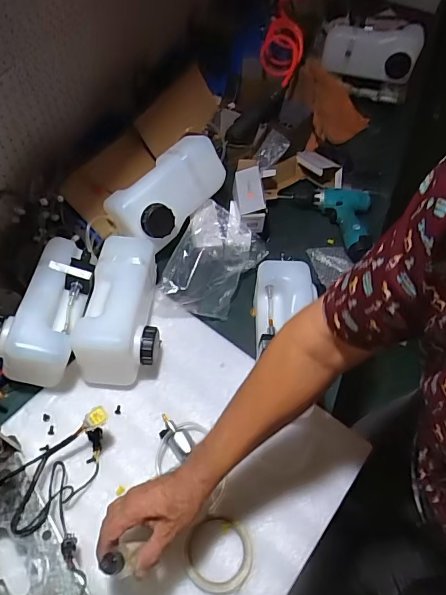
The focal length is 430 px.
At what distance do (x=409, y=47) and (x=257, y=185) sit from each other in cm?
65.3

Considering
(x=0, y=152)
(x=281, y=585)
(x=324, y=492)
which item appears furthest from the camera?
(x=0, y=152)

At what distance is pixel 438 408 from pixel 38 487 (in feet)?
1.894

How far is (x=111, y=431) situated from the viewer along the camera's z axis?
0.729 metres

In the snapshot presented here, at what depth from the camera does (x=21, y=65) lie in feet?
2.612

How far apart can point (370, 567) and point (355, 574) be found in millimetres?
44

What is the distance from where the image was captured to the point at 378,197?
42.26 inches

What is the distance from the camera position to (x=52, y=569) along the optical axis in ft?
1.900

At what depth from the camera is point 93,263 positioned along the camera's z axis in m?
0.816

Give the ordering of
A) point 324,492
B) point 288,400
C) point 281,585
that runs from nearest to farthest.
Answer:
point 288,400 < point 281,585 < point 324,492

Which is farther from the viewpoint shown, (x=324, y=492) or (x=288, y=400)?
(x=324, y=492)

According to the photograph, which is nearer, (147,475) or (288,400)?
(288,400)

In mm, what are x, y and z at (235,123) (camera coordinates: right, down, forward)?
(30, -437, 1083)

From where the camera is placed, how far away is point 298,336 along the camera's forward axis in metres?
0.477

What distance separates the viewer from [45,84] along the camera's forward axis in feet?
2.876

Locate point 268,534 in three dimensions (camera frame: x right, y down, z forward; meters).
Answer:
(0.070, 0.359, 0.652)

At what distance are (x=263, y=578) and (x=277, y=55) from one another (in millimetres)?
1301

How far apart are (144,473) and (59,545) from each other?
15.4cm

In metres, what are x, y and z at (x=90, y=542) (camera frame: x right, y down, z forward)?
(-0.193, 0.357, 0.627)

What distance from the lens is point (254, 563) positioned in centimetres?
63.2

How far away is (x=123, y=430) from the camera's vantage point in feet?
2.401

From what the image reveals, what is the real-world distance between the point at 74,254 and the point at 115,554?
517 mm

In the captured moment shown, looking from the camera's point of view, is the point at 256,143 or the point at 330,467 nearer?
the point at 330,467
